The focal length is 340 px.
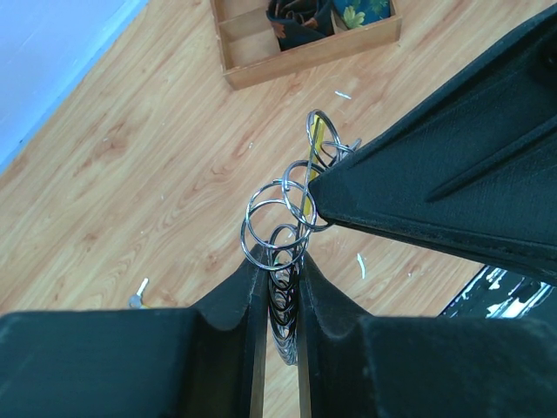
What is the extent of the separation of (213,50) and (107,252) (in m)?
0.377

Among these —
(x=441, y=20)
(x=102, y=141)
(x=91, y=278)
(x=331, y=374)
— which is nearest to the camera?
(x=331, y=374)

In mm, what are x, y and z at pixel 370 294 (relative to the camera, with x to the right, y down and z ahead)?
(114, 109, 448)

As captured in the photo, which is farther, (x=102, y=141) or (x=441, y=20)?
(x=102, y=141)

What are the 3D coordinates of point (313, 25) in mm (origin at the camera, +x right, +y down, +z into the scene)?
(41, -254, 460)

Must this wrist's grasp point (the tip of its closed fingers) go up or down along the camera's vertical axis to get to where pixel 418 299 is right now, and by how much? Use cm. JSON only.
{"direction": "down", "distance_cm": 9.3}

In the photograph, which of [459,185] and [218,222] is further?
[218,222]

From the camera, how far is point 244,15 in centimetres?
51.2

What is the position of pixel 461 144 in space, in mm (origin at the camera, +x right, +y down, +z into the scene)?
(48, -18, 91)

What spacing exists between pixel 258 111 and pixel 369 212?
46.4 centimetres

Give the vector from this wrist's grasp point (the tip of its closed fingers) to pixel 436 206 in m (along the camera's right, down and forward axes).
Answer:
(0.042, -0.020, -0.059)

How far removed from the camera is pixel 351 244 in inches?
18.28

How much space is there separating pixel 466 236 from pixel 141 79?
2.080 ft

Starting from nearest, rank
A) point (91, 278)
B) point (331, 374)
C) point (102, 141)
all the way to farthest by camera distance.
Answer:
point (331, 374), point (91, 278), point (102, 141)

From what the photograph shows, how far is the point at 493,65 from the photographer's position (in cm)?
8.4

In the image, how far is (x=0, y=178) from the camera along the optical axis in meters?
0.633

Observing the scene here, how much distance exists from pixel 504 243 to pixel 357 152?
0.149 ft

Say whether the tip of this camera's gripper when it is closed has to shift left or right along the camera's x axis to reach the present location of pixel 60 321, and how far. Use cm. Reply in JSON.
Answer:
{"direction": "left", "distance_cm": 2.2}

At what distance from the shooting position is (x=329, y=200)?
10.6 centimetres

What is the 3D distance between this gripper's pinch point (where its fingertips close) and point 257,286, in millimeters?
52

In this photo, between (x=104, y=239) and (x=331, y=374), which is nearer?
(x=331, y=374)

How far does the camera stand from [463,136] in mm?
91

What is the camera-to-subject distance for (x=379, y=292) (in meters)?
0.446

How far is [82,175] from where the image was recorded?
23.22 inches

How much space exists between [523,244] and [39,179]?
73.3cm

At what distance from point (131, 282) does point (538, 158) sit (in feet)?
1.826

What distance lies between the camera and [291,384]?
453 mm
